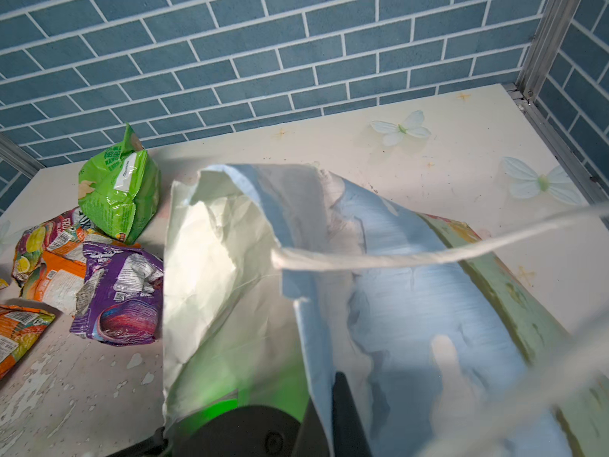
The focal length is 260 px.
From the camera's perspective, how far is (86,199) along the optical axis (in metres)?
0.466

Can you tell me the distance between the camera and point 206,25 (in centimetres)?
49.3

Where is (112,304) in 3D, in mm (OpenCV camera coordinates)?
(-255, 96, 362)

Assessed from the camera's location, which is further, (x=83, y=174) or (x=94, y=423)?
(x=83, y=174)

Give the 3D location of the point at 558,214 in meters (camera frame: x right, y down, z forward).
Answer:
(0.345, -0.017, 0.322)

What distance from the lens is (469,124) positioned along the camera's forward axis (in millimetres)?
455

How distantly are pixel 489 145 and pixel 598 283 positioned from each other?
0.801 ft

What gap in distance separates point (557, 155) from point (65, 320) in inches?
32.97

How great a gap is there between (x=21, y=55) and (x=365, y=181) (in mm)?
689

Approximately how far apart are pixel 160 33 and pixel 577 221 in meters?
0.729

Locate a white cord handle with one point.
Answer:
(391, 258)

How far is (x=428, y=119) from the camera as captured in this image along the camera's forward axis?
48.9cm

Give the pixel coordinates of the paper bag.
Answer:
(410, 309)

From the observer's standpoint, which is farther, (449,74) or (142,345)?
(449,74)

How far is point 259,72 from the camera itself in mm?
543

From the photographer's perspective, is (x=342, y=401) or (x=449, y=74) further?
(x=449, y=74)

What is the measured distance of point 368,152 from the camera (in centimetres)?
47.6

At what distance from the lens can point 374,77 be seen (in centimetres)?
53.5

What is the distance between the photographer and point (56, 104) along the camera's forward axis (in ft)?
2.028
